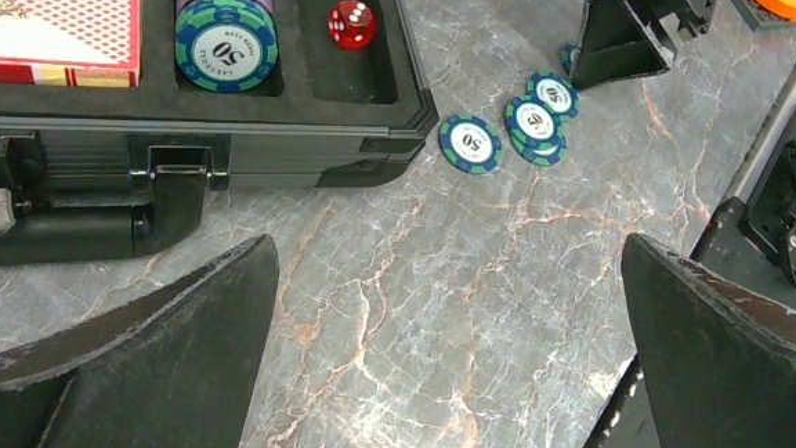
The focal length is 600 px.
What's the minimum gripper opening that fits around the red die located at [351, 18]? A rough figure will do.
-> 2 centimetres.
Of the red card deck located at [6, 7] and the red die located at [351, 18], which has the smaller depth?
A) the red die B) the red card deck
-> B) the red card deck
